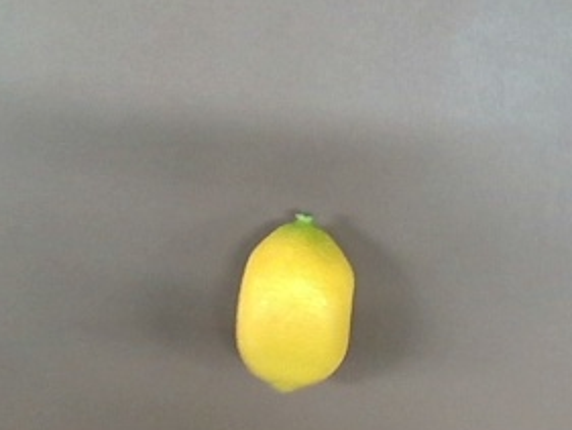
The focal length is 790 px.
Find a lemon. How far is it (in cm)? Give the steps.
Location: (296, 290)
Edges: (295, 221), (295, 390)
Apparent size = 390 - 221 = 169 px
Real size: about 8.7 cm
Distance from the camera = focal length * real size / apparent size = 790 * 8.7 / 169 = 40.7 cm
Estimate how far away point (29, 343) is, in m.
0.478
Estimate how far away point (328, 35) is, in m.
0.412
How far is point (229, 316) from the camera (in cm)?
45.7
